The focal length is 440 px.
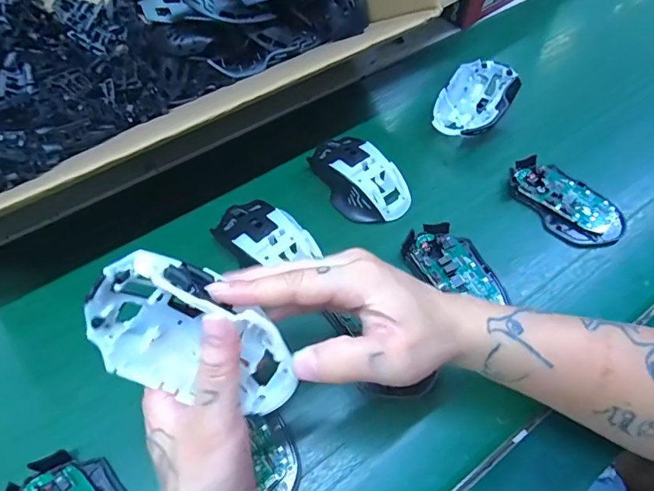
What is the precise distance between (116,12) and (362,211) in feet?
1.093

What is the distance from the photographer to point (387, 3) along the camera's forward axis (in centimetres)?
47.9

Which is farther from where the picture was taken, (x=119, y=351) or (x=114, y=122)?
(x=114, y=122)

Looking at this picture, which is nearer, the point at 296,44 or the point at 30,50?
the point at 30,50

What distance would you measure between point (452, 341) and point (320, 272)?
86 mm

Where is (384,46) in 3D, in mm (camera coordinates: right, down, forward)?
(76, -262, 574)

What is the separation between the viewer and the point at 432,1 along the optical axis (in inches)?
16.47

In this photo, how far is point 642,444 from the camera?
27.8 centimetres

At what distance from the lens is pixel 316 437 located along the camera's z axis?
326mm

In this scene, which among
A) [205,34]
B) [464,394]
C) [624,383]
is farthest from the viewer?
[205,34]

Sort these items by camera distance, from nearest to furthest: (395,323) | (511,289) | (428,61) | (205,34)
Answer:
(395,323), (511,289), (205,34), (428,61)

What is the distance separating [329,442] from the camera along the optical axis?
325 millimetres

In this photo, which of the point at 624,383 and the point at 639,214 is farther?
the point at 639,214

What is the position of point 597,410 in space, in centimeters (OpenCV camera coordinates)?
(17.3, 10.6, 27.5)

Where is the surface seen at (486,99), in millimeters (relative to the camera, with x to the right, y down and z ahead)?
(186, -170, 503)

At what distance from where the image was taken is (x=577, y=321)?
0.283 metres

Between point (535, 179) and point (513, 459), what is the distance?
26.1 centimetres

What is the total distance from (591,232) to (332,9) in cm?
36.6

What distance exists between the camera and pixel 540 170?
0.439 meters

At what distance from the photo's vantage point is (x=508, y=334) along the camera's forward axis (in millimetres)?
263

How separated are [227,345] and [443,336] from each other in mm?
118

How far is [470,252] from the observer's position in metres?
0.402

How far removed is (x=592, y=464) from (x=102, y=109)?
49.4cm
